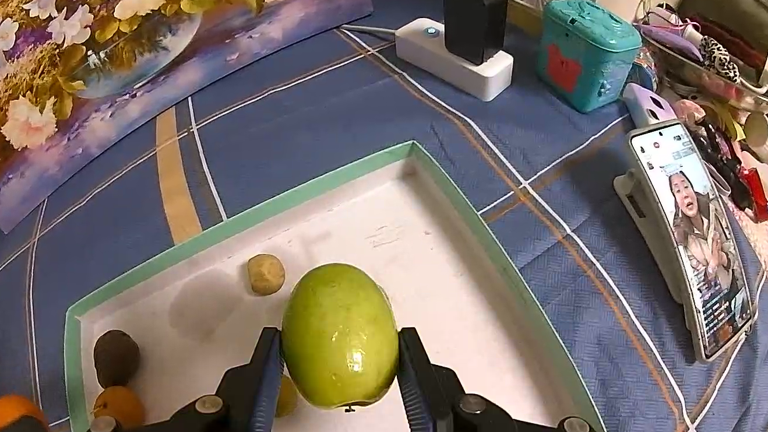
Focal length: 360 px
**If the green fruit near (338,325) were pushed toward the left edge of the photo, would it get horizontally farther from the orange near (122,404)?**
no

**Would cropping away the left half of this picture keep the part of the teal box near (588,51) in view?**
yes

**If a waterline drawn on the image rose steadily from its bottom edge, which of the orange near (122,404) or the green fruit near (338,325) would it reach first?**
the orange

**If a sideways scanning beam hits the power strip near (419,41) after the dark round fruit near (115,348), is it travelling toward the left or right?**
right

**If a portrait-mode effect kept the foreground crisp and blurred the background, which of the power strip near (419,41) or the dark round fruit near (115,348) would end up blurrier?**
the power strip

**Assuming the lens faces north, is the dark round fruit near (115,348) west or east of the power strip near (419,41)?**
west

